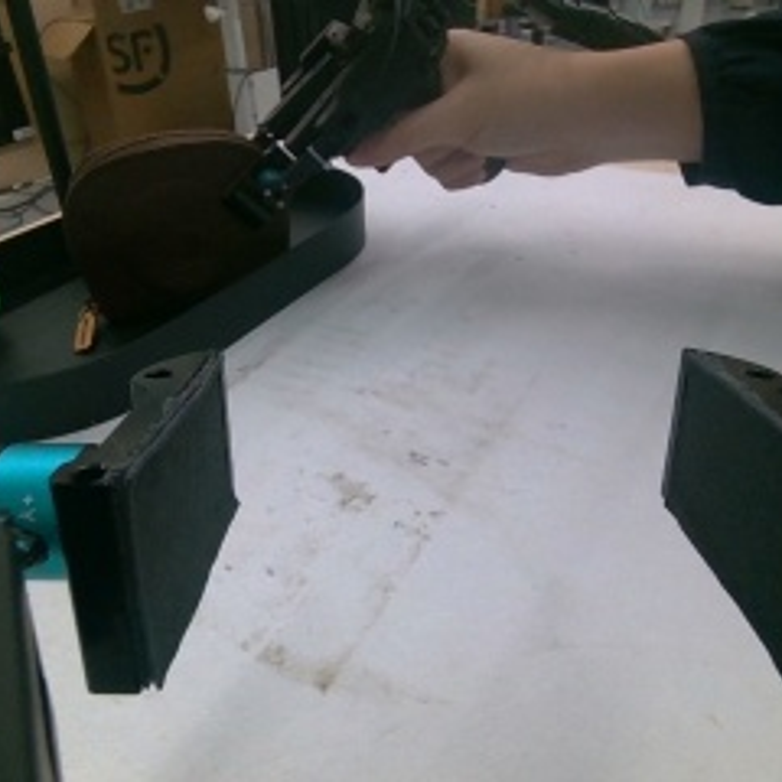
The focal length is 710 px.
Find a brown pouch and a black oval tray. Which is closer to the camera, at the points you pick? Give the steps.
Brown pouch: at (161, 242), depth ≈ 35.4 cm
Black oval tray: at (1, 386), depth ≈ 27.3 cm
Compare the depths: 27.3 < 35.4
Closer: black oval tray
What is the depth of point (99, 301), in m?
0.364
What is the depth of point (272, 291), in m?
0.365
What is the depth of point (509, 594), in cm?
21.8
